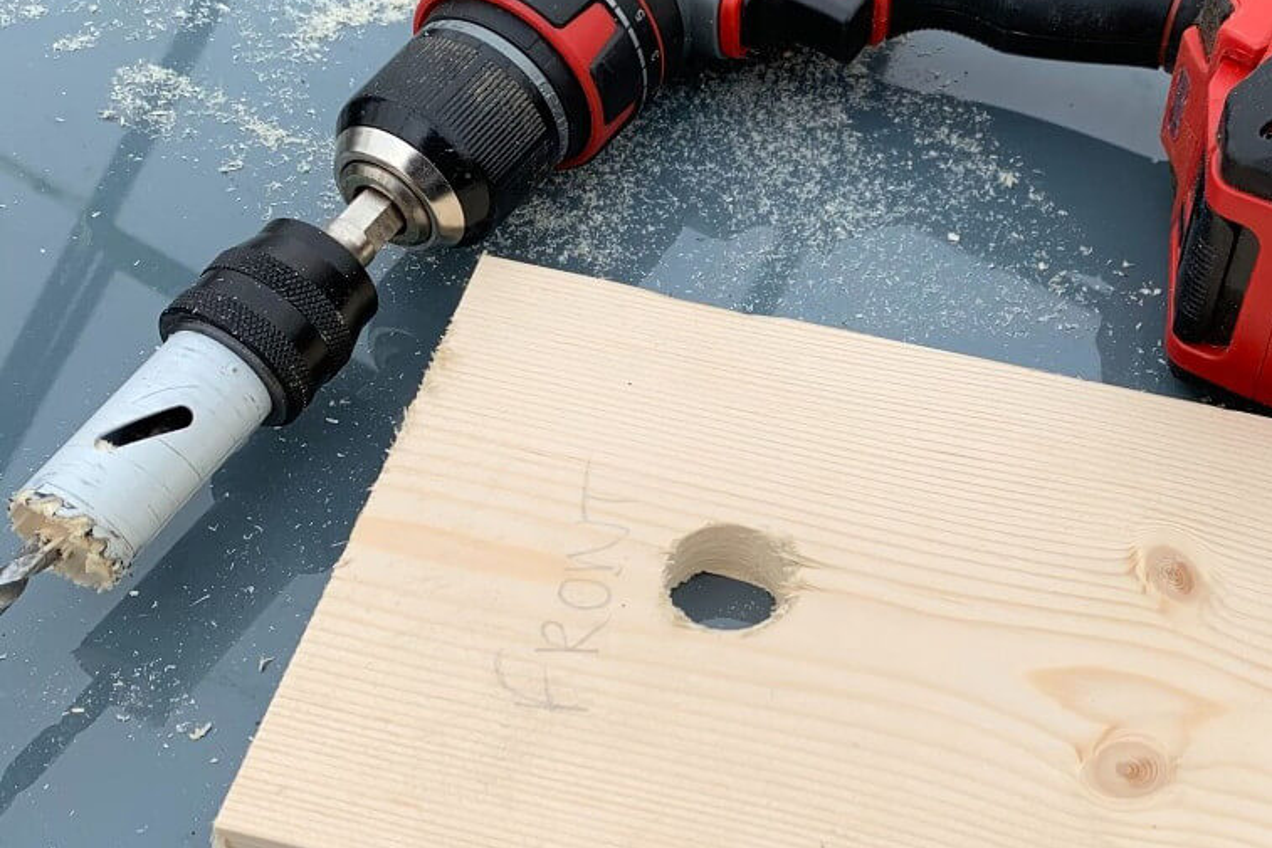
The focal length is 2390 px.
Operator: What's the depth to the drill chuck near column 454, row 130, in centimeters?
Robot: 50.2 cm
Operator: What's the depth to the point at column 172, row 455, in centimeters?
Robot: 46.3 cm
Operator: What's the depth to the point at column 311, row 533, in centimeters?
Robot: 49.1 cm
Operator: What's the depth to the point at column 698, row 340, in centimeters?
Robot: 48.8 cm
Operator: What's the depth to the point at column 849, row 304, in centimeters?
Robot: 53.1 cm
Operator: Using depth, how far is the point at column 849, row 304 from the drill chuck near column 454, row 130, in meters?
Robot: 0.095 m
